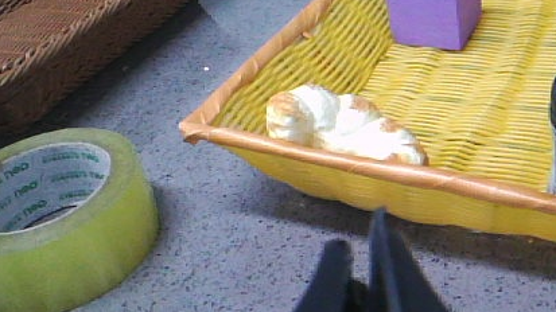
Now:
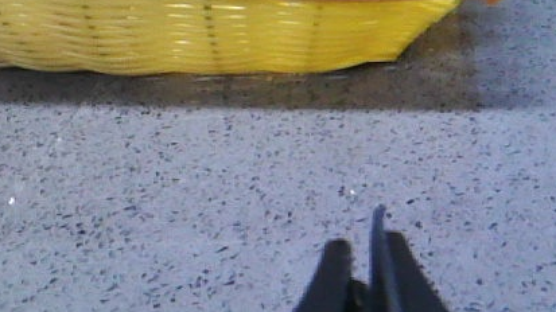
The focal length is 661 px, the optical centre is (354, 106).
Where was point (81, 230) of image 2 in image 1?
out of view
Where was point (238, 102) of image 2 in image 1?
[506, 263]
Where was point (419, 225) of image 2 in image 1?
out of view
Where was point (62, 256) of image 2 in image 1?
out of view
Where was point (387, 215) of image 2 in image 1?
out of view
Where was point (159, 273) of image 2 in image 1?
out of view
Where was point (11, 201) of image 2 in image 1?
out of view
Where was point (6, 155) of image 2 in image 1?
hidden
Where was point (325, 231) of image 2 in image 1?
out of view
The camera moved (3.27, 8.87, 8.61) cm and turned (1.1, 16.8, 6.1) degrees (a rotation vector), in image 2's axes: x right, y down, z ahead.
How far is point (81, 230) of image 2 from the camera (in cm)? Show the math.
Same point in image 1: out of view, so can't triangulate
Estimated depth ~ 21.6 cm
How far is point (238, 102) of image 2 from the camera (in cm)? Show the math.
Same point in image 1: (506, 263)
Lens distortion: small
With the camera's turn undone = (506, 263) rotated by (-1.1, -16.8, -6.1) degrees = (326, 266)
Disparity in y = 266 - 102 = 164 px
Pixels from centre = 266 - 106 = 160 px
Depth = (focal length * move down - pixels from centre * move ahead) / disparity = (661 * 8.87 - 160 * 8.61) / 164 = (5863.07 - 1377.6) / 164 = 4485.47 / 164 = 27.4 cm
